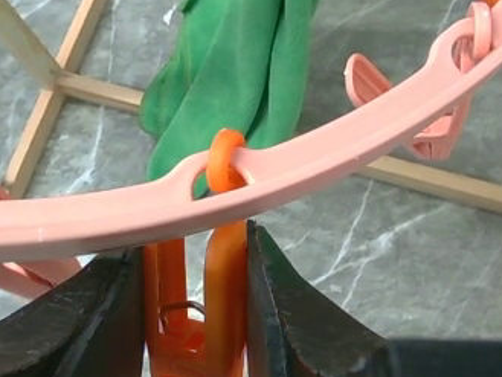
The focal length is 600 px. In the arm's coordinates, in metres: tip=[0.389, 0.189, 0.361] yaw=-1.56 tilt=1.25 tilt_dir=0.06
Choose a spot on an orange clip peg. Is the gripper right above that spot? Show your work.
Orange clip peg: pixel (206, 350)
Going straight down, the gripper lands at: (195, 237)
Gap right in the picture ≈ 0.004 m
Gap up in the picture ≈ -0.027 m
Picture right, in the arm's axes = (cos(yaw), sin(yaw)) = (cos(-1.56), sin(-1.56)) = (0.011, -1.000)
Picture up, in the arm's axes = (-sin(yaw), cos(yaw)) = (1.000, 0.011)
Move = gap right × picture right + gap up × picture up = 0.004 × (0.011, -1.000) + (-0.027) × (1.000, 0.011) = (-0.027, -0.004) m
New position = tip + move = (0.389, 0.189) + (-0.027, -0.004) = (0.362, 0.185) m
Length of the move = √((-0.027)² + (-0.004)²) = 0.027 m
Lined up (within 0.02 m)? 0.027 ≥ 0.02, so no
